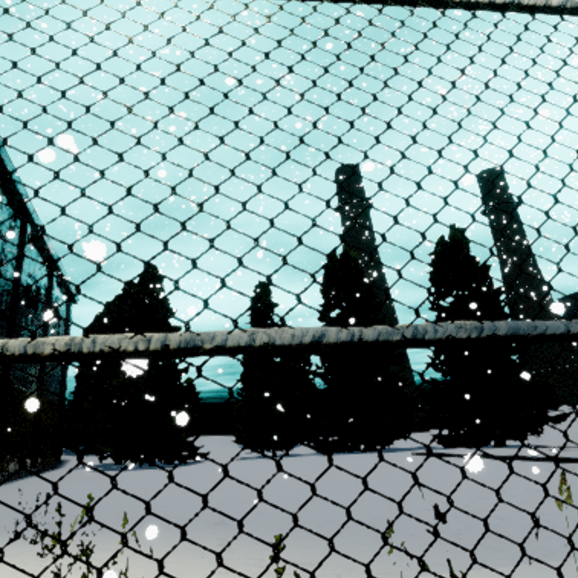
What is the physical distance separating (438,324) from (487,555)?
16.2 feet

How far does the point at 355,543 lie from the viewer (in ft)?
21.5

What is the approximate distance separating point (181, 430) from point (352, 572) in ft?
116

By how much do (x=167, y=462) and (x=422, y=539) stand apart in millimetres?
34838

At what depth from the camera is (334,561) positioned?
565 cm

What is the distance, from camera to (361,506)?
377 inches

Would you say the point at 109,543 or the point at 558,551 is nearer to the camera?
the point at 558,551

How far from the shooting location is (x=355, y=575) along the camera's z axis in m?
5.10

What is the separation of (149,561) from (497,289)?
28435mm

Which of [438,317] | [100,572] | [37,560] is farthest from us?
[438,317]

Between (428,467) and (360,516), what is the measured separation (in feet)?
33.5

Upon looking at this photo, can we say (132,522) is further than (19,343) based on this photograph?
Yes

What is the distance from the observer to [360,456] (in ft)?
90.0

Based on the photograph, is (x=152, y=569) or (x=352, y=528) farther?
(x=352, y=528)

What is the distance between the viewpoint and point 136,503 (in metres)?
11.6

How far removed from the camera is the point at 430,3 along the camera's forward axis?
227cm

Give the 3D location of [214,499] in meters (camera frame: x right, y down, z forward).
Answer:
(-1.79, 4.66, 11.77)

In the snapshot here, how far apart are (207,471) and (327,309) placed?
16111 mm

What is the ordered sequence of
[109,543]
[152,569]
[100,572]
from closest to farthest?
1. [100,572]
2. [152,569]
3. [109,543]

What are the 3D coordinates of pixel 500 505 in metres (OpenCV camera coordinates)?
(3.33, 3.39, 9.08)

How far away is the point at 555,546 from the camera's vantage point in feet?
19.9

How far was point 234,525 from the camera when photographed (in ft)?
26.8

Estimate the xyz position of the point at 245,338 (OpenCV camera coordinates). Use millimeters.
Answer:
(-147, 146, 1570)
